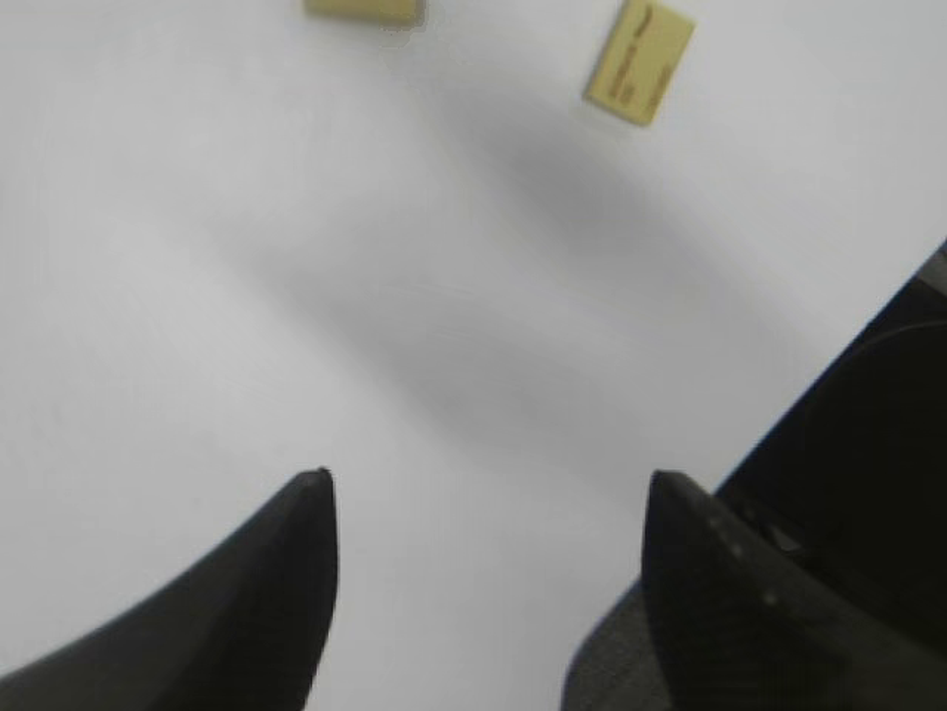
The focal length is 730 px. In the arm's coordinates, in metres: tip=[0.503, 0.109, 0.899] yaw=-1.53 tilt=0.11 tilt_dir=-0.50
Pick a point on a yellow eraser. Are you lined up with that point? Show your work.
Yellow eraser: pixel (648, 37)
Where the gripper would land: (461, 328)
Offset right in the picture ~ 0.055 m
Offset up in the picture ~ 0.088 m
Picture right, in the arm's axes = (cos(yaw), sin(yaw)) = (cos(-1.53), sin(-1.53)) = (0.041, -0.999)
Picture up, in the arm's axes = (-sin(yaw), cos(yaw)) = (0.999, 0.041)
Move = offset right * picture right + offset up * picture up = 0.055 * (0.041, -0.999) + 0.088 * (0.999, 0.041) = (0.090, -0.051) m
Target = tip + move = (0.503, 0.109) + (0.090, -0.051) = (0.593, 0.058) m
Distance to move = sqrt(0.090**2 + (-0.051)**2) = 0.103 m
Lined up (within 0.02 m)? 0.103 >= 0.02, so no
